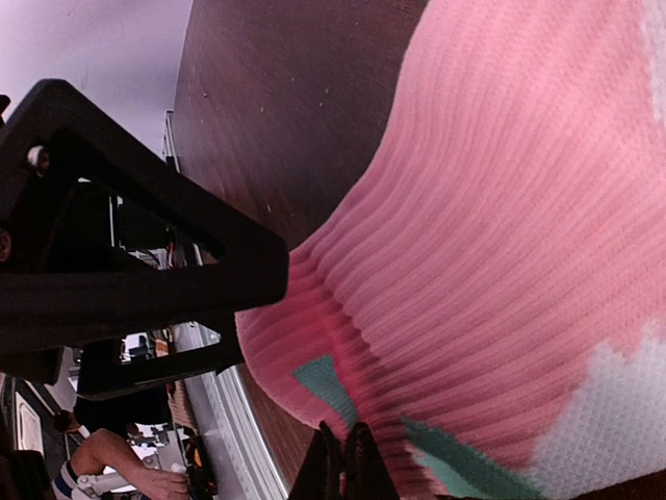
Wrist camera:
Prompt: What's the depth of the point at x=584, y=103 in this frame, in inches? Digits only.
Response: 1.6

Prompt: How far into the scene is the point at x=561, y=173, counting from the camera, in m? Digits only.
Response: 0.047

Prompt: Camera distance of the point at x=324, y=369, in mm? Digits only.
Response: 101

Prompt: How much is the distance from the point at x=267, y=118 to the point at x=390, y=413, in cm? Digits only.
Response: 13.2

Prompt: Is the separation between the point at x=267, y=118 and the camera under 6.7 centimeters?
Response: No

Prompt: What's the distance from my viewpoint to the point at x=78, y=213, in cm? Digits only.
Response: 10.3

